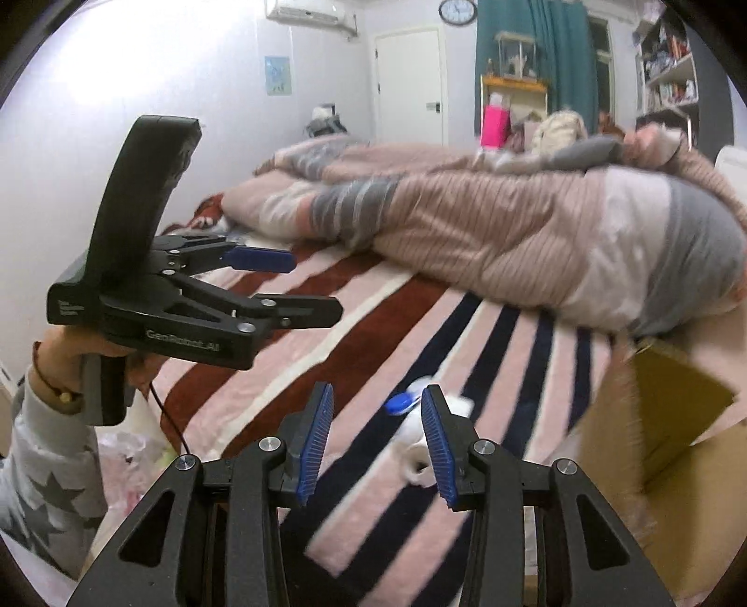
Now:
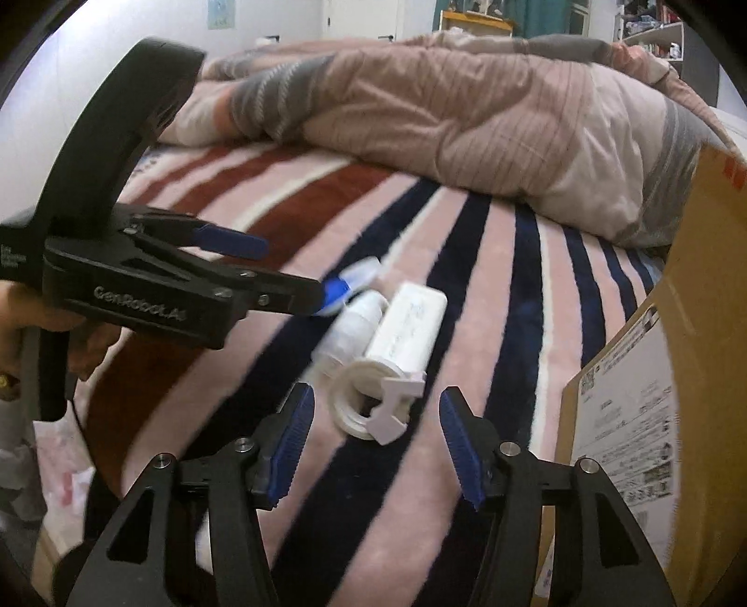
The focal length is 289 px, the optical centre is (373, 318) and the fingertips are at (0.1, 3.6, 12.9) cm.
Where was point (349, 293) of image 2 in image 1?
[413, 403]
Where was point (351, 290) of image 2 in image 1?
[414, 401]
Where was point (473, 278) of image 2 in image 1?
[493, 387]
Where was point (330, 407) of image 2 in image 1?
[400, 467]
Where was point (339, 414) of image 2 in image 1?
[405, 472]
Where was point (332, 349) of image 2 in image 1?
[401, 436]
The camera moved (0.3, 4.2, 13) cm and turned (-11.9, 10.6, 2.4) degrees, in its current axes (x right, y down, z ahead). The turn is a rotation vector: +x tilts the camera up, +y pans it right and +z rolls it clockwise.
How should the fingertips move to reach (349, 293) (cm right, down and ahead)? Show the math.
Match in image 1: (413, 403)
Lens distortion: too large to triangulate
Depth by eye ~ 18.1 cm
Right of the camera = (x - centre x) * depth / focal length = (349 - 373) * 18.1 / 289 = -1.5 cm
Down from the camera = (y - centre y) * depth / focal length = (293 - 318) * 18.1 / 289 = -1.6 cm
Offset = (right, down, depth) - fingertips = (-1.5, -1.6, 18.1) - (0.1, 3.6, 12.9) = (-1.6, -5.2, 5.2) cm
Between the fingers? no
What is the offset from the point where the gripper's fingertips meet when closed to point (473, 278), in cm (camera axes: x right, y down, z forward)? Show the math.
Match in image 1: (493, 387)
Lens distortion: too large to triangulate
Depth by eye ~ 22.4 cm
Right of the camera ~ 8.2 cm
Down from the camera ~ -3.3 cm
Offset = (right, down, depth) - fingertips = (8.2, -3.3, 22.4) - (0.1, 3.6, 12.9) = (8.1, -6.9, 9.5) cm
Between the fingers? no
